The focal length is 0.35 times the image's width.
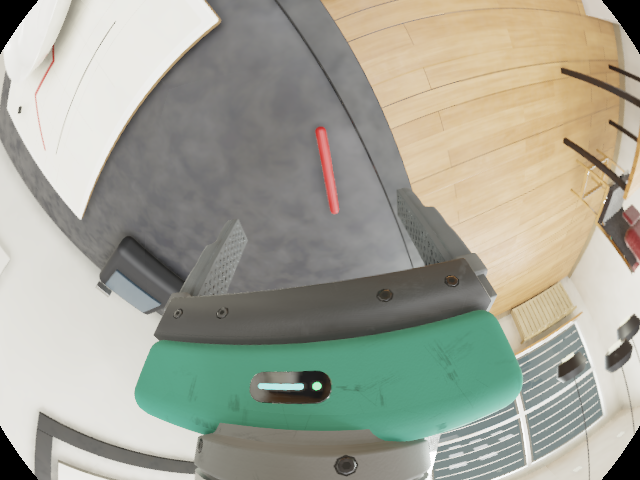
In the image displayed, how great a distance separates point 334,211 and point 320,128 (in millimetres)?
122

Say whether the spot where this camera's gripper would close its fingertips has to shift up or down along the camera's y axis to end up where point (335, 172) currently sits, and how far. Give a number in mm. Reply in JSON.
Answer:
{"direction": "up", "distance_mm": 73}

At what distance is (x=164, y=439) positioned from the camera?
1.215 feet

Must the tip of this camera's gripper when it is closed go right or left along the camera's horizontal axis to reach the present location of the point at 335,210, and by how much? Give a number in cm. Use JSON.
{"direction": "right", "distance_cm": 2.4}

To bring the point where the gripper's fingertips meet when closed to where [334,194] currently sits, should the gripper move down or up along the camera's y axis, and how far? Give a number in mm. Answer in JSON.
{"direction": "up", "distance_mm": 45}

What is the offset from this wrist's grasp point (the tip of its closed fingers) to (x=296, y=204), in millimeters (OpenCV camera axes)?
(-32, -35, 172)

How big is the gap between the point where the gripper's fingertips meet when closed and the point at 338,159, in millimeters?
154

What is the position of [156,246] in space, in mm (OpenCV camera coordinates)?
(-342, 14, 380)

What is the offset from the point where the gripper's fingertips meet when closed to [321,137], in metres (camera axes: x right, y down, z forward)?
(0.004, -0.104, 0.092)

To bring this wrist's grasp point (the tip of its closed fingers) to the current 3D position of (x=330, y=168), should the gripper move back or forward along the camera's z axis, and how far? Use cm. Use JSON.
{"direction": "forward", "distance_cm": 12.2}

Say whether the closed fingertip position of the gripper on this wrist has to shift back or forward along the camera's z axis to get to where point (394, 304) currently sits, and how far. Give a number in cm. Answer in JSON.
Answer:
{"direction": "back", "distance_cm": 9.6}

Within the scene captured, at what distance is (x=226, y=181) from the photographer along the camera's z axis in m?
0.29

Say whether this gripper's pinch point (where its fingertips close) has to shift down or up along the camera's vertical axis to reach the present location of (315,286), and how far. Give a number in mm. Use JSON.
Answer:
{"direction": "down", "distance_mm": 31}

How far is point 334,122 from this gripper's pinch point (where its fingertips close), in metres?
0.15

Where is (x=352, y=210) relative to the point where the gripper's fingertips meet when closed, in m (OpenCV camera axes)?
(0.051, -0.028, 0.180)

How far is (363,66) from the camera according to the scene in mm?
838

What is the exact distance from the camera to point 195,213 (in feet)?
1.08

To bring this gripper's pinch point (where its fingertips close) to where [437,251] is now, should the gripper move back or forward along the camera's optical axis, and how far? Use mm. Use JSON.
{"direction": "back", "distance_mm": 65}
